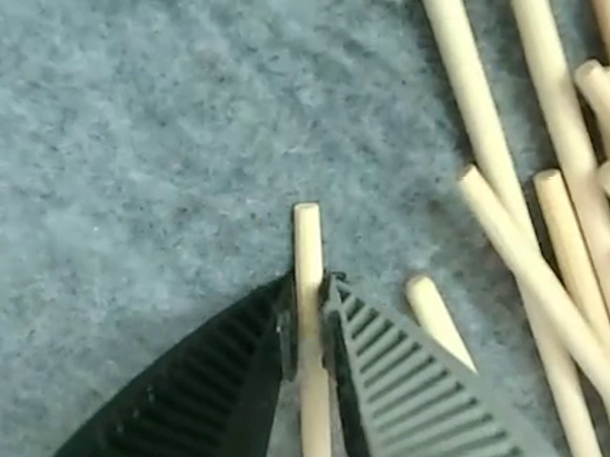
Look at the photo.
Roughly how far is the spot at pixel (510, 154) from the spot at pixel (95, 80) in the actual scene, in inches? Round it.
3
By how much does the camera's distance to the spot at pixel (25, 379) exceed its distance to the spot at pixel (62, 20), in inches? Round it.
1
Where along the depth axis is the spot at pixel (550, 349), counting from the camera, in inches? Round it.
5
